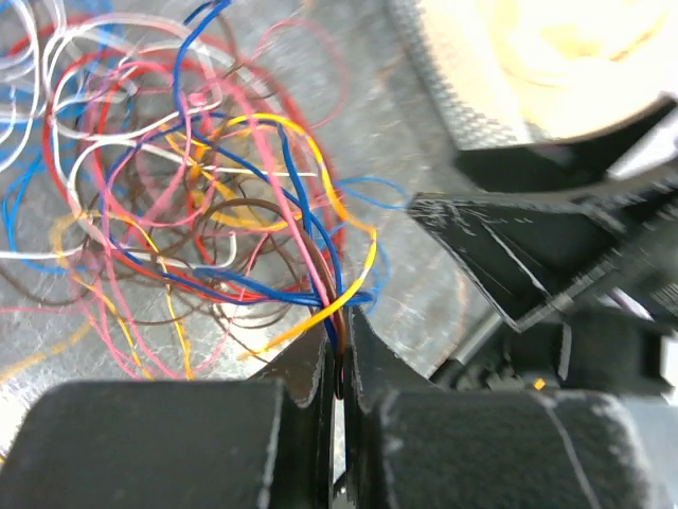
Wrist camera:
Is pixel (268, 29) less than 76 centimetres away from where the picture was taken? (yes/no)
yes
